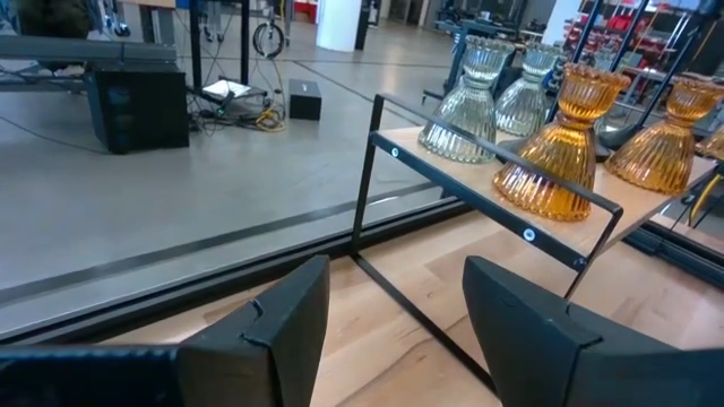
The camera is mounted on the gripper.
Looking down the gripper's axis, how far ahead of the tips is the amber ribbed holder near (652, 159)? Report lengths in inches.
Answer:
The amber ribbed holder near (652, 159): 9.0 inches.
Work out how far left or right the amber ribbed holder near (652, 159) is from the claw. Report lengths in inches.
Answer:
About 9.9 inches to the right.
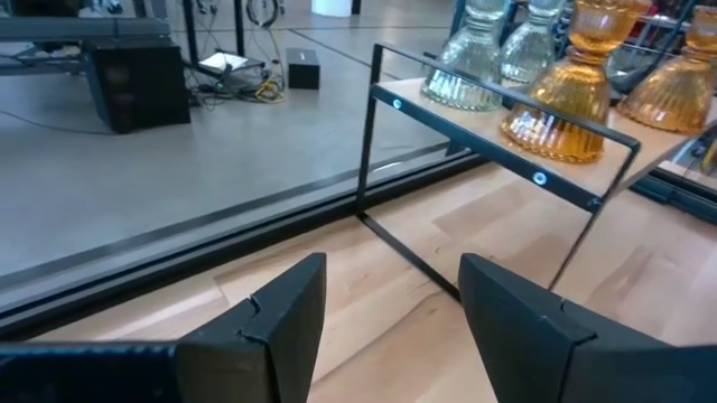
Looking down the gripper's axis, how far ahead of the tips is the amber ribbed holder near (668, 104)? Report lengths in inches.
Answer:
The amber ribbed holder near (668, 104): 8.9 inches.
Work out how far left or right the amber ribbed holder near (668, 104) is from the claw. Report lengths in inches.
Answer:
About 10.0 inches to the right.
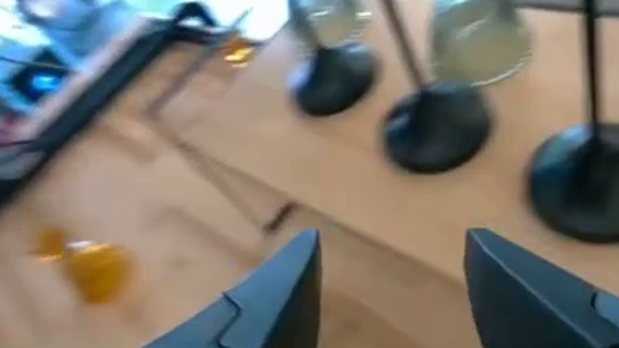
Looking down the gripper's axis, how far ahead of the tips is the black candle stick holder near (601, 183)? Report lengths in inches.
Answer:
The black candle stick holder near (601, 183): 4.3 inches.
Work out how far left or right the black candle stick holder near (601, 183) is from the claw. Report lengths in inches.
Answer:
About 3.9 inches to the right.
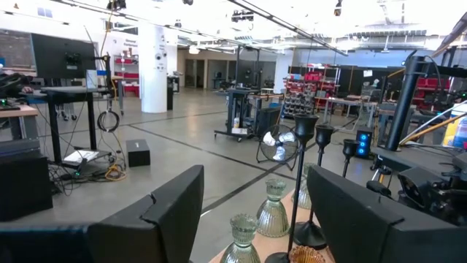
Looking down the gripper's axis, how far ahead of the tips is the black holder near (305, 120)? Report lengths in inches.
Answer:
The black holder near (305, 120): 7.1 inches.
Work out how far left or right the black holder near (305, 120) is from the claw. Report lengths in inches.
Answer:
About 2.9 inches to the right.
